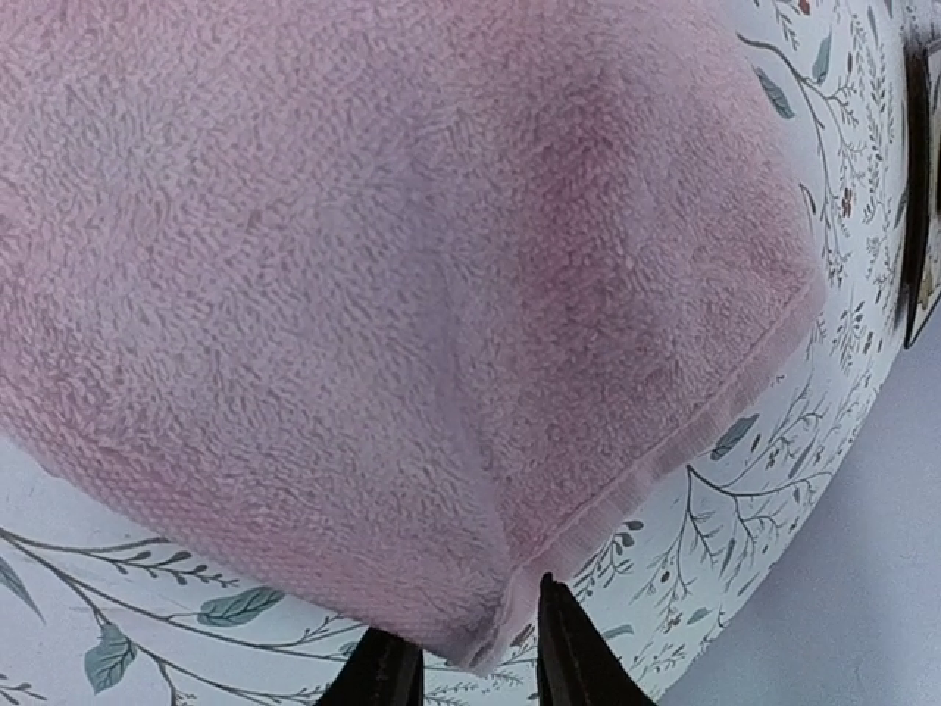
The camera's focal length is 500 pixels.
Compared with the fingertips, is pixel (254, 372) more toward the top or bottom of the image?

top

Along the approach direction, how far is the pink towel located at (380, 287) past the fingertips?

1.4 cm

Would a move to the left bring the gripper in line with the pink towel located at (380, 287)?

yes

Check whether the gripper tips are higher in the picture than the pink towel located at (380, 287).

no

